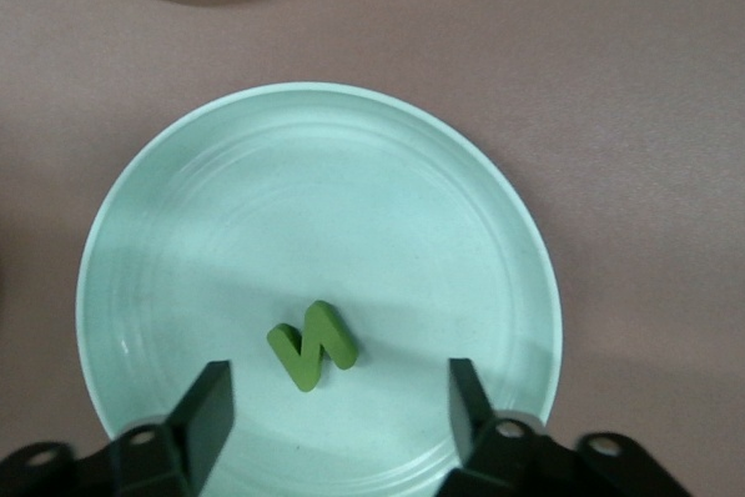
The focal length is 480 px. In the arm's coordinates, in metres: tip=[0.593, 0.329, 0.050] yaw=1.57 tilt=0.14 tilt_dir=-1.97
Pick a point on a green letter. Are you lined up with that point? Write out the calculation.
Green letter: pixel (310, 345)
Going straight down, the gripper lands at: (360, 329)
Offset right in the picture: about -0.021 m
Offset up in the picture: about -0.005 m
Picture right, in the arm's axes = (cos(yaw), sin(yaw)) = (cos(1.57), sin(1.57)) = (0.001, 1.000)
Picture up, in the arm's axes = (-sin(yaw), cos(yaw)) = (-1.000, 0.001)
Move = offset right * picture right + offset up * picture up = -0.021 * (0.001, 1.000) + (-0.005) * (-1.000, 0.001) = (0.005, -0.021) m
New position = tip + move = (0.593, 0.329) + (0.005, -0.021) = (0.598, 0.308) m
Length of the move = sqrt(0.005^2 + (-0.021)^2) = 0.022 m
Lined up (within 0.02 m)? 0.022 >= 0.02, so no
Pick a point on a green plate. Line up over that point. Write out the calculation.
Green plate: pixel (159, 211)
Going straight down, the gripper lands at: (360, 329)
Offset right in the picture: about -0.086 m
Offset up in the picture: about 0.053 m
Picture right, in the arm's axes = (cos(yaw), sin(yaw)) = (cos(1.57), sin(1.57)) = (0.001, 1.000)
Picture up, in the arm's axes = (-sin(yaw), cos(yaw)) = (-1.000, 0.001)
Move = offset right * picture right + offset up * picture up = -0.086 * (0.001, 1.000) + 0.053 * (-1.000, 0.001) = (-0.053, -0.086) m
New position = tip + move = (0.593, 0.329) + (-0.053, -0.086) = (0.540, 0.243) m
Length of the move = sqrt((-0.053)^2 + (-0.086)^2) = 0.101 m
Lined up before moving (within 0.02 m)? 0.101 >= 0.02, so no
